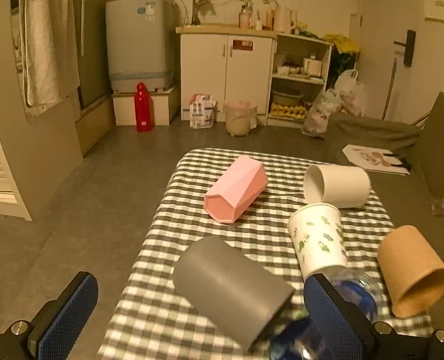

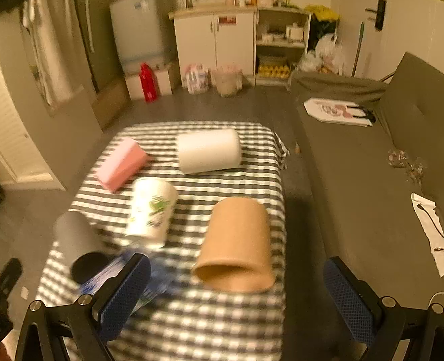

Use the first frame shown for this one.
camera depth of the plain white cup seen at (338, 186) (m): 0.3
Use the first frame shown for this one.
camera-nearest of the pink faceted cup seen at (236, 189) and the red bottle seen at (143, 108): pink faceted cup
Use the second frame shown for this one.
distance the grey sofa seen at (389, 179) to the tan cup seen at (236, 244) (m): 0.7
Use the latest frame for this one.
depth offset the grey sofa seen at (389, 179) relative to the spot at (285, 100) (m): -1.0
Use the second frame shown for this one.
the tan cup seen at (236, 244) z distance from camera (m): 0.2
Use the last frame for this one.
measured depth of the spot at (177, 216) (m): 0.3
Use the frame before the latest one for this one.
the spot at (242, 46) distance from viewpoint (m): 1.7
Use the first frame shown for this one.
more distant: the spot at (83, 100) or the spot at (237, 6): spot at (237, 6)
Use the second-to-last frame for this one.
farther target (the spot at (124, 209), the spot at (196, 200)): spot at (124, 209)
